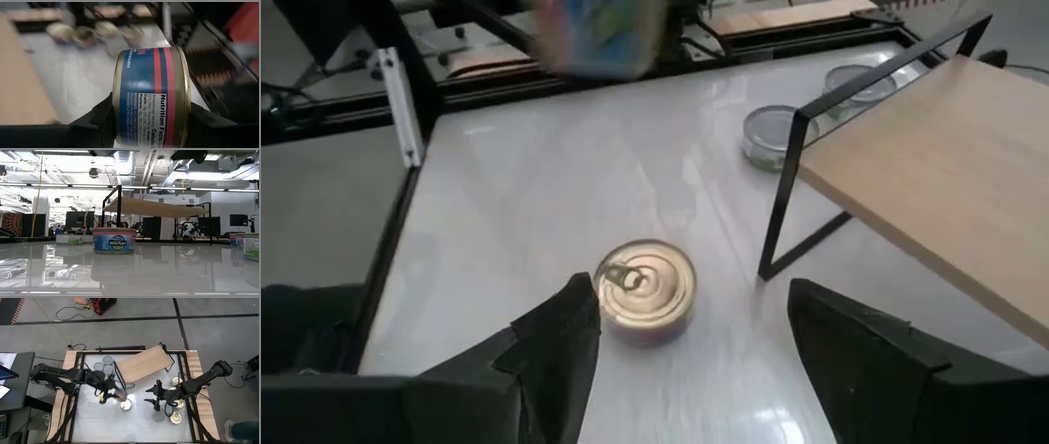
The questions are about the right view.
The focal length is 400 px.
[request] From the tips of the fingers, how far forward along the approach axis is the gold-lidded tin seen at x=645, y=286?
Options: 59.4 cm | 34.0 cm | 19.5 cm | 103.6 cm
[reply] 19.5 cm
[request] For the gold-lidded tin seen at x=645, y=286, what's the left/right correction for the gripper?
Options: 2.2 cm to the left | 2.2 cm to the right
[reply] 2.2 cm to the left
